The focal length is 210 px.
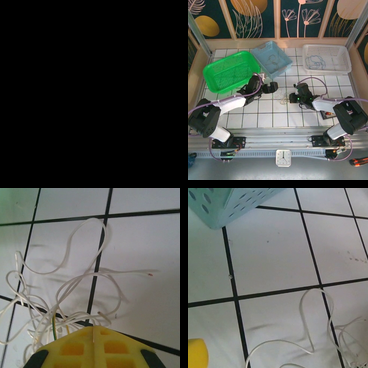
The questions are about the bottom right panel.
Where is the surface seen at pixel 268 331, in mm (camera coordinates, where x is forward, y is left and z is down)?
(203, 9, 50)

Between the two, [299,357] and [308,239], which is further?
[308,239]

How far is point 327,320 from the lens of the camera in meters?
0.235

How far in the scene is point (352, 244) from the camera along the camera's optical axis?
292mm

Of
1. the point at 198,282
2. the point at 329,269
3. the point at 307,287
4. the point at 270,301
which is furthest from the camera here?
the point at 329,269

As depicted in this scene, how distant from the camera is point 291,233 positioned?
0.821ft

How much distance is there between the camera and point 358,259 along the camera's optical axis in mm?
287

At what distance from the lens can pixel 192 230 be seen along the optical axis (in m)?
0.203

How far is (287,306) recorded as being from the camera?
8.64 inches

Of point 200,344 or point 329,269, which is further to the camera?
point 329,269

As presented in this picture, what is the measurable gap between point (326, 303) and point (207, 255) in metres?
0.136

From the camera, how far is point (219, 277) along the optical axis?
0.656 ft

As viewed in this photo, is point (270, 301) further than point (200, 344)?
Yes

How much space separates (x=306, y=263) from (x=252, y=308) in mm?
84

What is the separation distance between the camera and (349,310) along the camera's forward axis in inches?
9.94

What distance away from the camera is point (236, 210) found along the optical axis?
194 mm

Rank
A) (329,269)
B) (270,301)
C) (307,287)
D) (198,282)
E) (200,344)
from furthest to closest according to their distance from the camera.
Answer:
(329,269)
(307,287)
(270,301)
(198,282)
(200,344)

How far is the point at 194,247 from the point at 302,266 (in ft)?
0.366

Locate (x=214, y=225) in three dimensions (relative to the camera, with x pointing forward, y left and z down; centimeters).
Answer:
(20.1, 5.7, -4.8)

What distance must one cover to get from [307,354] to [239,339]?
0.070 metres

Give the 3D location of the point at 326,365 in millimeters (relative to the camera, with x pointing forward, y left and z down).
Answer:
(217, -51, 91)

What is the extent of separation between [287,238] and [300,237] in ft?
0.058

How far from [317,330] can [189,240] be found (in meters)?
0.152
